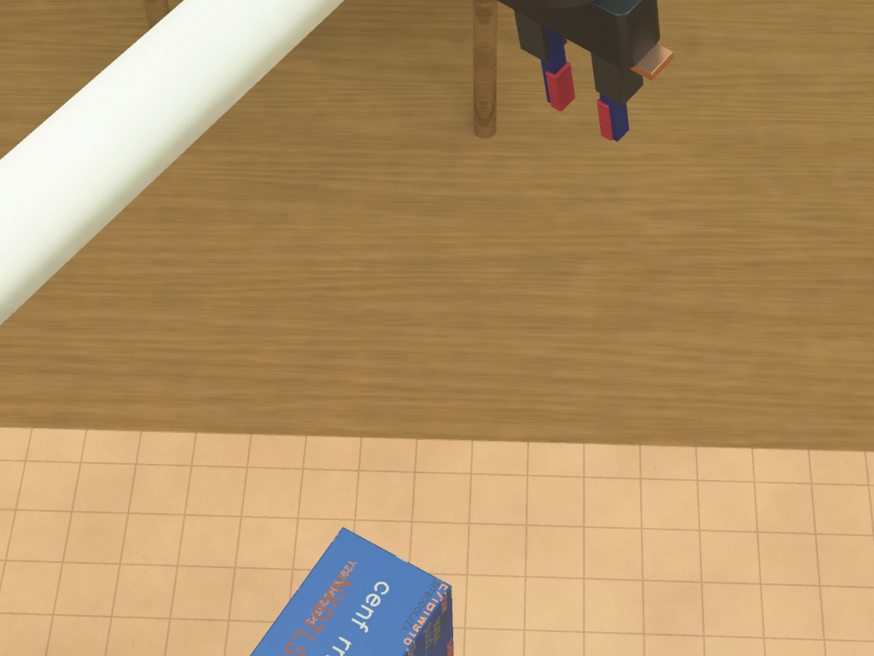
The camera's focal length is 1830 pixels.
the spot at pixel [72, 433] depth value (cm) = 106.0
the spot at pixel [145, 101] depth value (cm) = 66.9
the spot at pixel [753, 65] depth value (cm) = 227.9
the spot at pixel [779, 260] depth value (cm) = 210.6
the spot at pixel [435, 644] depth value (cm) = 78.8
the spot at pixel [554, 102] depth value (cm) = 108.4
